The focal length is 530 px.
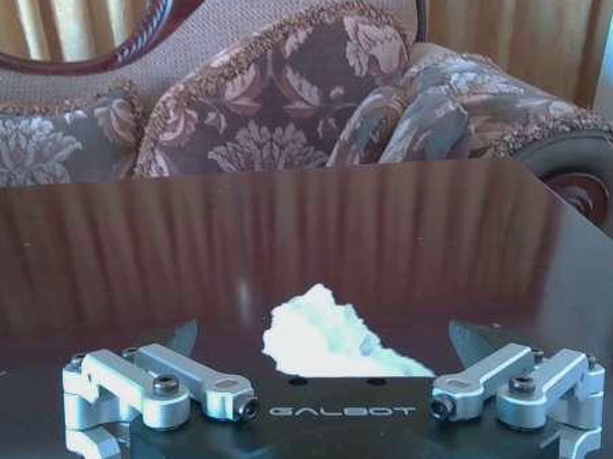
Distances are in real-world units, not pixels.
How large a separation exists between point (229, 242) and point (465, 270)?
17.3 centimetres

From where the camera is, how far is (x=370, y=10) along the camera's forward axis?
1358 mm

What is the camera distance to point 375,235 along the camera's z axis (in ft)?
1.36

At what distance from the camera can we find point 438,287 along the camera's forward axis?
35.6cm

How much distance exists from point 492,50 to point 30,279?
2.23 metres

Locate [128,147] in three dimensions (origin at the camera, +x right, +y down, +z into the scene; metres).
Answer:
(-0.488, -0.227, 1.443)

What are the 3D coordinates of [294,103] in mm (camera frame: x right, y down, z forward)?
(-32, -331, 1386)

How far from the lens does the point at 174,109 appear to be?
136.7 centimetres

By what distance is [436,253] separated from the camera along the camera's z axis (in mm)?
392

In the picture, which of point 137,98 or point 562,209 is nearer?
point 562,209

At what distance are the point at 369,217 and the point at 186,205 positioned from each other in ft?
0.51

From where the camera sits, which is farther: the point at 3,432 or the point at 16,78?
the point at 16,78

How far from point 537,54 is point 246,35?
1.49 m

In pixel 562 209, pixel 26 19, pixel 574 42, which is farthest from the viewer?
pixel 574 42

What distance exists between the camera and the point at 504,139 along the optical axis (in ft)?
2.97

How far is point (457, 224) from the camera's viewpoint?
0.43m

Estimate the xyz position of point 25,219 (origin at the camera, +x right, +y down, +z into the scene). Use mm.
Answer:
(-237, -9, 442)

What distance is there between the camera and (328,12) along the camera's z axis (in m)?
1.34

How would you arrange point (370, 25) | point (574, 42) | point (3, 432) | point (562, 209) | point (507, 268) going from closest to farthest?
point (3, 432), point (507, 268), point (562, 209), point (370, 25), point (574, 42)

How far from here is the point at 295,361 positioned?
10.49 inches

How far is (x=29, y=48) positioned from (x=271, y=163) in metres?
1.28

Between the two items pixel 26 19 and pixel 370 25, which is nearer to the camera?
pixel 370 25

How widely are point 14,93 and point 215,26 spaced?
1.987 ft
